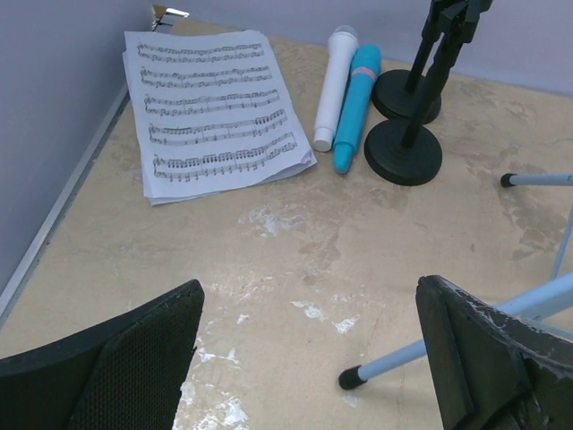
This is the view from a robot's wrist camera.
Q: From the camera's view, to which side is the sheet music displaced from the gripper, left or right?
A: left
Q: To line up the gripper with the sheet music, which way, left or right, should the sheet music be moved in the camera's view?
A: right
